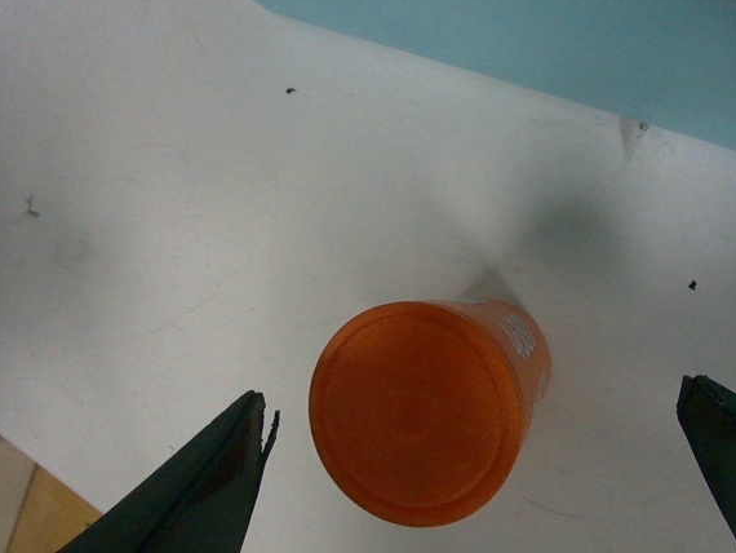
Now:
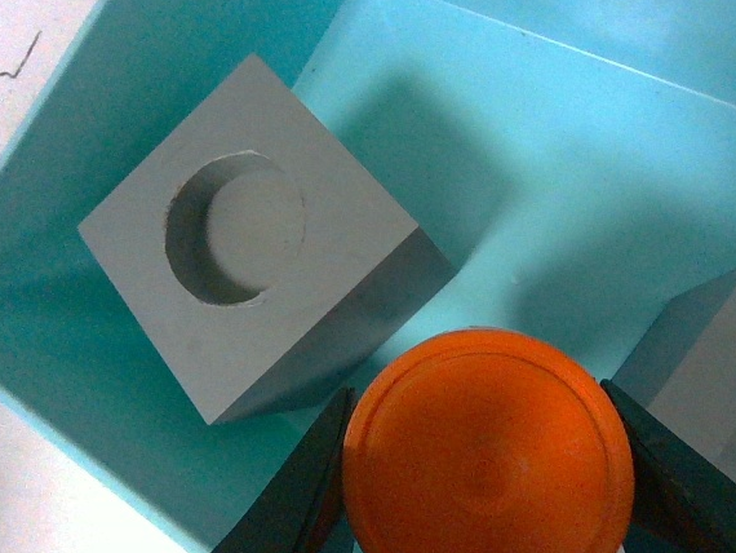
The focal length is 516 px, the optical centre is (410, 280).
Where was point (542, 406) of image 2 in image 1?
moved
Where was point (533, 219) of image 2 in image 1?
out of view
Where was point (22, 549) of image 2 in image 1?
[161, 284]
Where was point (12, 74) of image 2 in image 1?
out of view
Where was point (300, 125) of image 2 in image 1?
out of view
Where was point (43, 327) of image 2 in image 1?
out of view
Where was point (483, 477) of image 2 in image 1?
moved
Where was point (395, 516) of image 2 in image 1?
moved
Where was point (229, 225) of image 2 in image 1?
out of view
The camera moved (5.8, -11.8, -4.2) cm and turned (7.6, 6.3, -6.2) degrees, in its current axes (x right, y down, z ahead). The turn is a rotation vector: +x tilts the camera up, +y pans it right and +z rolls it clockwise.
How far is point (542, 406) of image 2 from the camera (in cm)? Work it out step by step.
Match in image 1: it moved, so can't triangulate
Estimated depth ≈ 8.1 cm
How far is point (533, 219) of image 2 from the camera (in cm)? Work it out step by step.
Match in image 1: out of view, so can't triangulate
Estimated depth ≈ 23.1 cm
